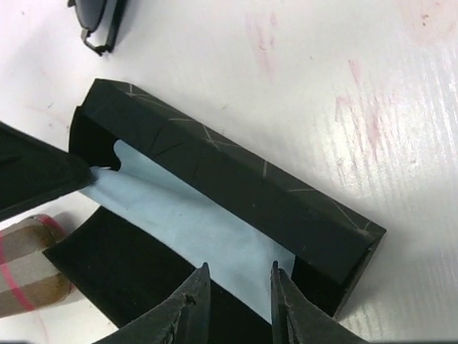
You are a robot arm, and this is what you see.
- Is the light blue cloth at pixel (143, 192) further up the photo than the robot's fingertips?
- yes
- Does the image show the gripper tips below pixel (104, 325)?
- no
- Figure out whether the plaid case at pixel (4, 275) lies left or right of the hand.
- left
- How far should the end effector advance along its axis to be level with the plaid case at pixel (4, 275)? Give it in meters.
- about 0.063 m
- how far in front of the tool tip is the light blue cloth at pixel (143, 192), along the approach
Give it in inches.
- about 2.4 in
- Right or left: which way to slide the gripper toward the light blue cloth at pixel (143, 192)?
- left
